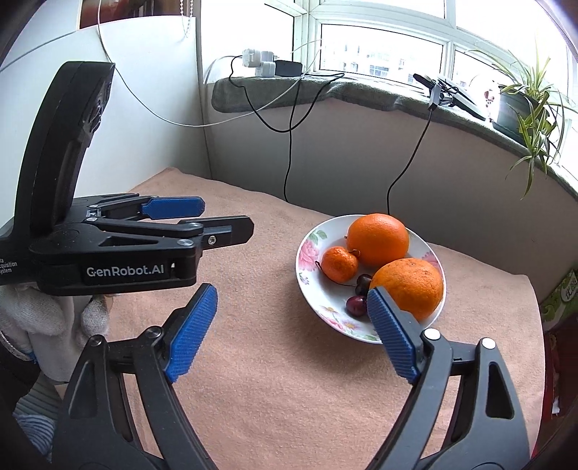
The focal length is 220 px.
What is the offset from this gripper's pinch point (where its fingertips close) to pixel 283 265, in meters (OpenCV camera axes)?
(-0.010, 0.009, 0.138)

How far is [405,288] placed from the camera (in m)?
0.164

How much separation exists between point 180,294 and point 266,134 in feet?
1.223

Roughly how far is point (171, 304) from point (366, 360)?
8.45 inches

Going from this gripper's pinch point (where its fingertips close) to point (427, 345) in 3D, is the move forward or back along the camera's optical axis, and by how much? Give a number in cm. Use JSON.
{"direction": "back", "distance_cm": 6.8}

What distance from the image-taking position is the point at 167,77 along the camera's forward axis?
357 mm

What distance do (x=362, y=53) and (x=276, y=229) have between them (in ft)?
3.616

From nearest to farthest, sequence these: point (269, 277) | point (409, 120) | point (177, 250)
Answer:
point (177, 250) < point (269, 277) < point (409, 120)

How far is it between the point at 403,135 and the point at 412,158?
0.166 feet

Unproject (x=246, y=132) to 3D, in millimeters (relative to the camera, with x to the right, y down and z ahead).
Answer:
(-102, -222, 479)

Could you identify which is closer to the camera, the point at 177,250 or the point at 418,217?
the point at 177,250

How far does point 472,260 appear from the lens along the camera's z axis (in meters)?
0.266

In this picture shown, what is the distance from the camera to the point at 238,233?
0.464 ft

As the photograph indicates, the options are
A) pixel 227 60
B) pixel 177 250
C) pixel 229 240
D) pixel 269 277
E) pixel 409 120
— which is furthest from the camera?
pixel 227 60

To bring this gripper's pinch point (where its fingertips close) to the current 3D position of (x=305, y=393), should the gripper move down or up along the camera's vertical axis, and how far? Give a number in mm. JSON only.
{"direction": "down", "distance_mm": 106}

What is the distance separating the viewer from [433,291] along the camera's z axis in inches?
6.18

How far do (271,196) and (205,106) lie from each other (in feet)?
1.113

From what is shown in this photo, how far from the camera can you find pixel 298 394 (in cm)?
15.3

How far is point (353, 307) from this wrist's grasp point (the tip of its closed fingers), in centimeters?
10.4

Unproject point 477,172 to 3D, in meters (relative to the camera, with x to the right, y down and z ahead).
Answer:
(0.355, -0.107, 0.304)

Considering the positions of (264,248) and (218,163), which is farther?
(218,163)

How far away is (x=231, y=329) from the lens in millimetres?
202

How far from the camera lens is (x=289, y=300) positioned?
0.761 feet

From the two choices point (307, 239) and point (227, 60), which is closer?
point (307, 239)

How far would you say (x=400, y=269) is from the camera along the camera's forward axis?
18.0cm

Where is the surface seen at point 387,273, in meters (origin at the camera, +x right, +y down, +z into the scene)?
(0.087, 0.041, 0.186)

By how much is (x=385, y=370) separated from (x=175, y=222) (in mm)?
344
